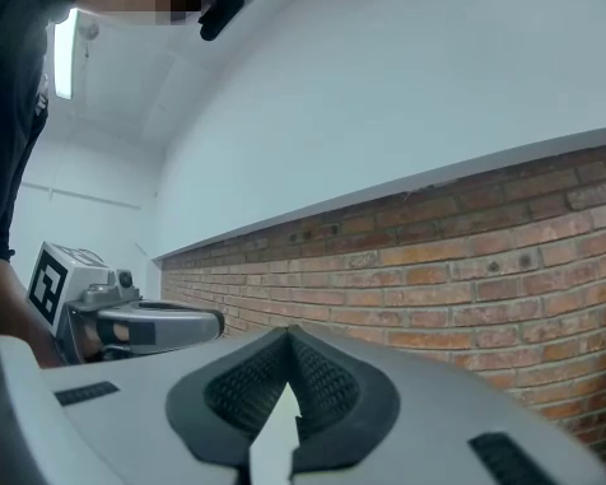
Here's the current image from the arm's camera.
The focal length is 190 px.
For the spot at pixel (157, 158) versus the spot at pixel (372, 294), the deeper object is the spot at pixel (157, 158).
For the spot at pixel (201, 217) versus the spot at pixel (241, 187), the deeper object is the spot at pixel (201, 217).
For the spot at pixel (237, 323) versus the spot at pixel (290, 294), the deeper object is the spot at pixel (237, 323).
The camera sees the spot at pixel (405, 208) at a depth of 53.1cm.
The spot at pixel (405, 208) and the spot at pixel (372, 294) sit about 27.7cm from each other.
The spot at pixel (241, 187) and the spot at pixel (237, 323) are 72.3cm apart.
